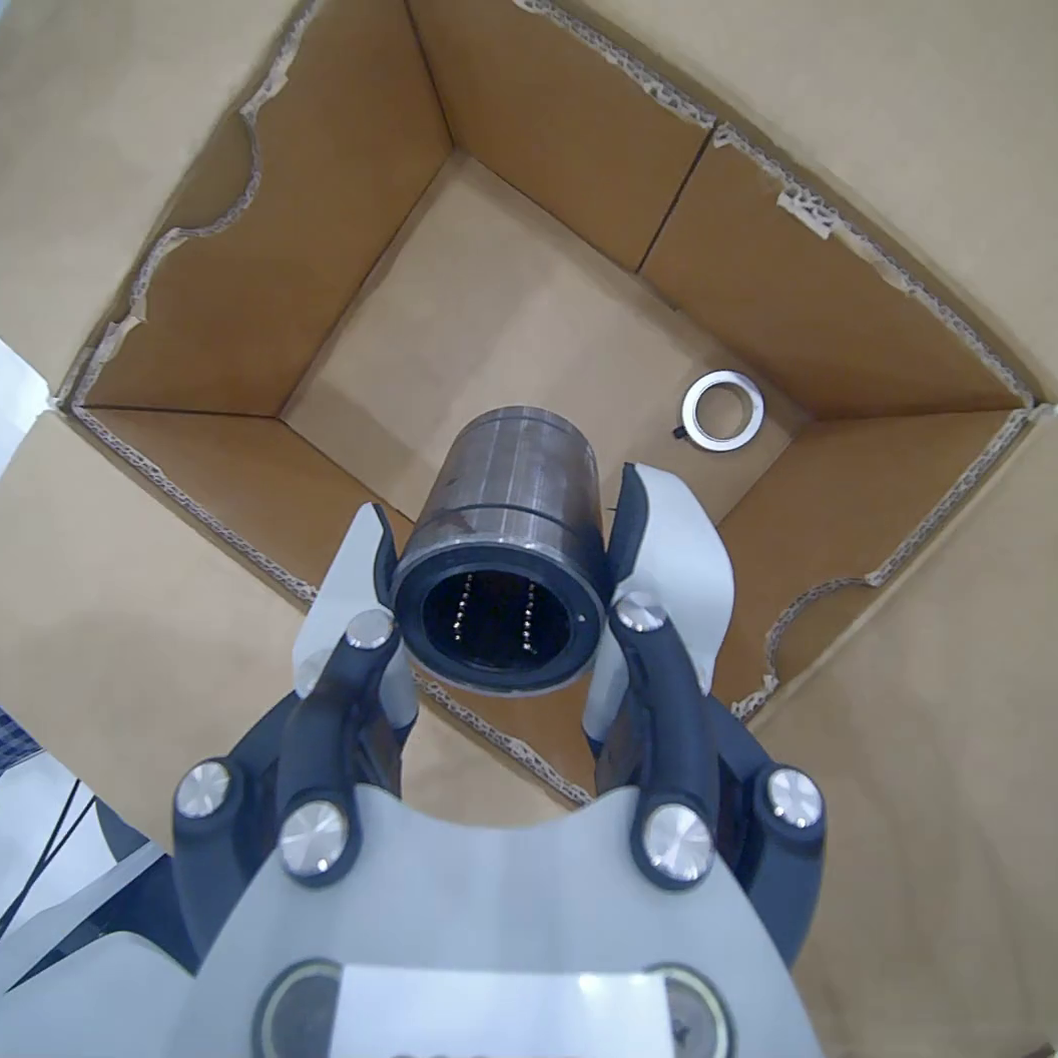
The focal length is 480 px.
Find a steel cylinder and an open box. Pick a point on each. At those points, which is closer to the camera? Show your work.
Steel cylinder: at (496, 601), depth ≈ 11.5 cm
Open box: at (542, 131), depth ≈ 21.9 cm
Comparison: 11.5 < 21.9
Closer: steel cylinder
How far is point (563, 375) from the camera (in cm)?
31.2
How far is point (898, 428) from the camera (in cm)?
21.3
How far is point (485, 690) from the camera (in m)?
0.11
